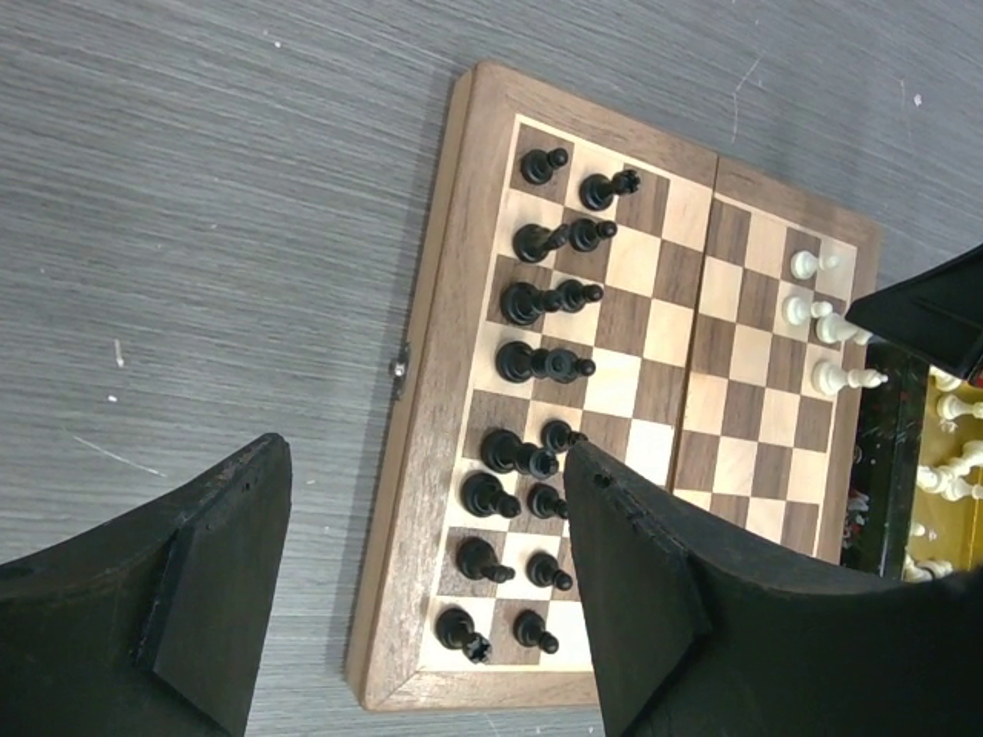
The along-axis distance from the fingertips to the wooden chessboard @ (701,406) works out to 5 inches.
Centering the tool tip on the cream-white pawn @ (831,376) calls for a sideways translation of 9 inches to the right.
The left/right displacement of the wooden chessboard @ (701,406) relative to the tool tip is 6 inches to the right.
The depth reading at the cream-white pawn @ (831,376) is 15 inches.
